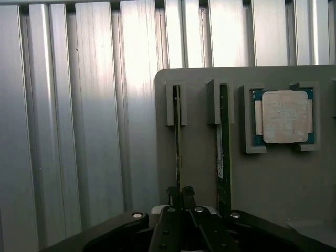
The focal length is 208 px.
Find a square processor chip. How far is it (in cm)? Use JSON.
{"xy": [284, 116], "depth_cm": 16.8}
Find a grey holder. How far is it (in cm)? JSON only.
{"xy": [199, 83], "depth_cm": 18.0}
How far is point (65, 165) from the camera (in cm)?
18.5
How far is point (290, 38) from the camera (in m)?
0.19
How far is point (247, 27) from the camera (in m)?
0.19
